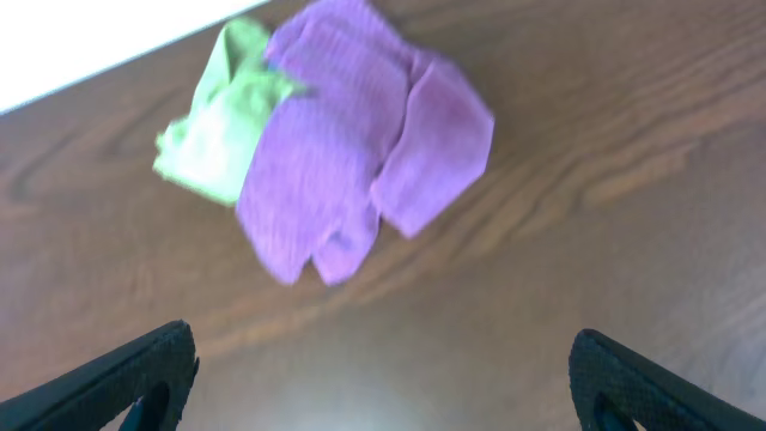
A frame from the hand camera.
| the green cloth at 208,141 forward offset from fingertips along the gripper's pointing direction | 9.2 in |
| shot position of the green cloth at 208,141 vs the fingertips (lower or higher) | higher |
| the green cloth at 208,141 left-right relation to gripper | left |
